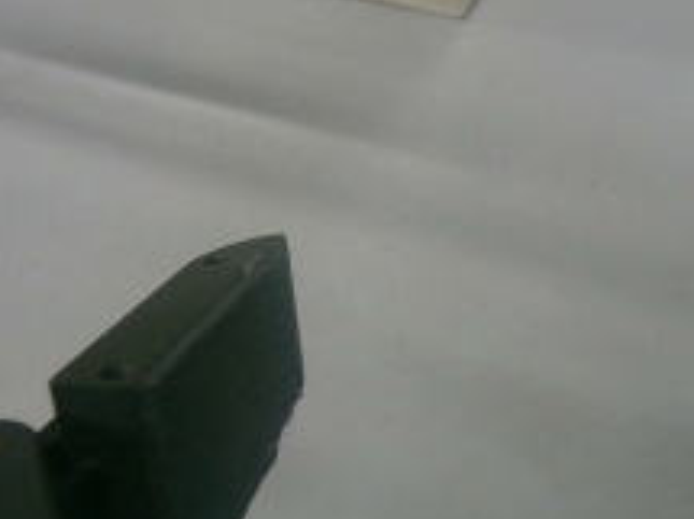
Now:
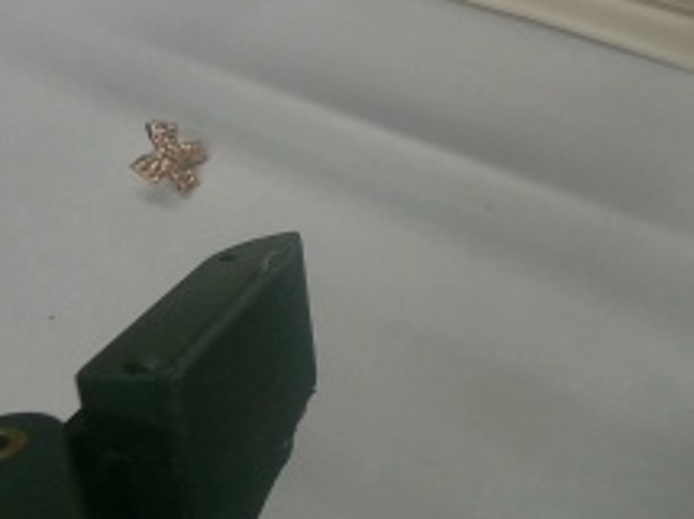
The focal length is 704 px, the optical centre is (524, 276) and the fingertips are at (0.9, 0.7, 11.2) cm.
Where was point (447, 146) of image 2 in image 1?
[190, 94]
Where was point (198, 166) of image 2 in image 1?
out of view
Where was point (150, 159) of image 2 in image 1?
out of view
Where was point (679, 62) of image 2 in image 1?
[404, 2]
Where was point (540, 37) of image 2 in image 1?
out of view
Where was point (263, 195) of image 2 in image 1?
[20, 154]
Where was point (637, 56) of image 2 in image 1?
[368, 0]
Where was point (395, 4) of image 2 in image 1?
out of view
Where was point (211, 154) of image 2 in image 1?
out of view
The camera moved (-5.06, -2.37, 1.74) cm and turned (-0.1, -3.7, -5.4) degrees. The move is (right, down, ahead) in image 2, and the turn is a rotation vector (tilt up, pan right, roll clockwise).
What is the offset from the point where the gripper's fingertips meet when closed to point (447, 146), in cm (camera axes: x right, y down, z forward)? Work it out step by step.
In image 1: (190, 94)
Lens distortion: small
With the camera's turn undone = (190, 94) rotated by (0.1, 3.7, 5.4) degrees = (262, 70)
Disparity in x = 262 - 447 = -185 px
Pixels from centre = 262 - 524 = -262 px
Depth = (focal length * move right - pixels from centre * move ahead) / disparity = (704 * (-5.06) - (-262) * 1.74) / (-185) = (-3562.24 - (-455.88)) / (-185) = -3106.36 / (-185) = 16.8 cm
Right of the camera = (x - centre x) * depth / focal length = (447 - 524) * 16.8 / 704 = -1.8 cm
Down from the camera = (y - centre y) * depth / focal length = (146 - 276) * 16.8 / 704 = -3.1 cm
Offset = (right, down, depth) - fingertips = (-1.8, -3.1, 16.8) - (0.9, 0.7, 11.2) = (-2.7, -3.8, 5.6) cm
If I closed now, would that point be between the fingertips? no
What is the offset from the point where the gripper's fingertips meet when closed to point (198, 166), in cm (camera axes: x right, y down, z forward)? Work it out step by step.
In image 1: out of view, so can't triangulate
Depth ~ 16.7 cm
Right of the camera = (x - centre x) * depth / focal length = (198 - 524) * 16.7 / 704 = -7.7 cm
Down from the camera = (y - centre y) * depth / focal length = (166 - 276) * 16.7 / 704 = -2.6 cm
Offset = (right, down, depth) - fingertips = (-7.7, -2.6, 16.7) - (0.9, 0.7, 11.2) = (-8.6, -3.3, 5.5) cm
If I closed now, would that point be between the fingertips? no
